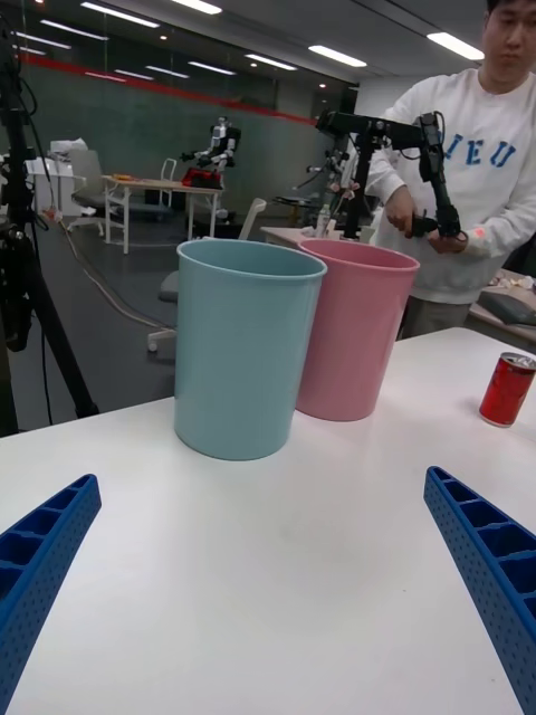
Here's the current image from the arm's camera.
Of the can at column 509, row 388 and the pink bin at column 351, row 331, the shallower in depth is the pink bin.
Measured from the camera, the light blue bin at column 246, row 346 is 39.0 centimetres away.
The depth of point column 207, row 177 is 387.5 centimetres.
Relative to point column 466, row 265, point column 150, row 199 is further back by 359.4 centimetres.
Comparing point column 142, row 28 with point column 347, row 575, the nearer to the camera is point column 347, row 575.
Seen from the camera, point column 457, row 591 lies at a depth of 37.2 centimetres.
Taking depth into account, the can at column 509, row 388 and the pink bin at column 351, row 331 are 26.8 centimetres apart.
